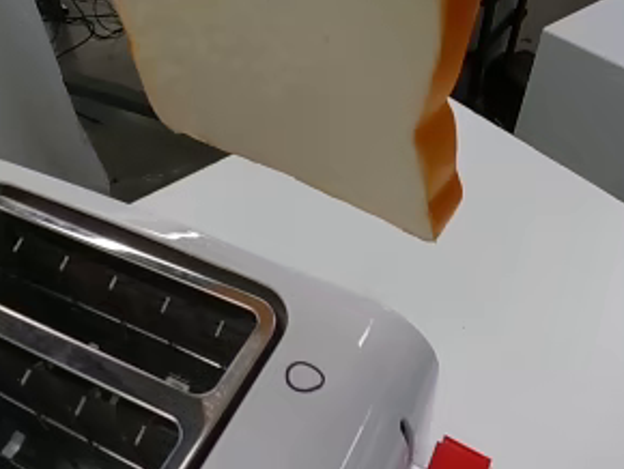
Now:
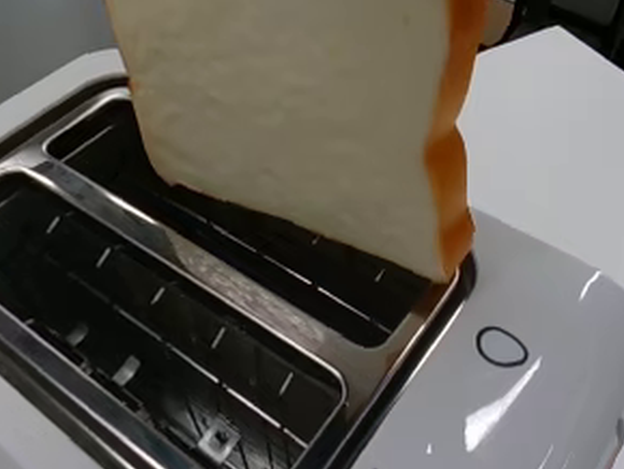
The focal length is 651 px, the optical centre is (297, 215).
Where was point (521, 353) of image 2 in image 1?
[319, 379]
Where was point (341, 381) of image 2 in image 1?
[177, 426]
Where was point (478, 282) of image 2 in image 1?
[288, 328]
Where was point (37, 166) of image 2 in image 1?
out of view
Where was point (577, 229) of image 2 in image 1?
[435, 251]
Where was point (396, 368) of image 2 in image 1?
[225, 407]
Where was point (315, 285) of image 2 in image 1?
[172, 344]
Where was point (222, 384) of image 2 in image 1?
[92, 442]
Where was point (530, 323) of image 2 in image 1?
[327, 354]
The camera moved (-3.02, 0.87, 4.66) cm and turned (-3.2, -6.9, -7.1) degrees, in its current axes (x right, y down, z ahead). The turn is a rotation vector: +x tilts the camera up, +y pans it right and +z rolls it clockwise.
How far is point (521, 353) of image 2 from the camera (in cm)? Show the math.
In image 1: (319, 379)
Lens distortion: small
Corrected for the turn = (319, 379) rotated by (3.2, 6.9, 7.1) degrees = (379, 349)
Shift in x = 379 - 521 = -142 px
Pixels from centre = 379 - 297 = 82 px
Depth = (focal length * move right - pixels from centre * move ahead) / shift = (651 * (-3.02) - 82 * 4.66) / (-142) = (-1966.02 - 382.12) / (-142) = -2348.14 / (-142) = 16.5 cm
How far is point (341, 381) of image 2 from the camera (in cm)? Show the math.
In image 1: (177, 426)
Lens distortion: small
Corrected for the turn = (177, 426) rotated by (3.2, 6.9, 7.1) degrees = (236, 372)
Shift in x = 236 - 341 = -105 px
Pixels from centre = 236 - 297 = -61 px
Depth = (focal length * move right - pixels from centre * move ahead) / shift = (651 * (-3.02) - (-61) * 4.66) / (-105) = (-1966.02 - (-284.26)) / (-105) = -1681.76 / (-105) = 16.0 cm
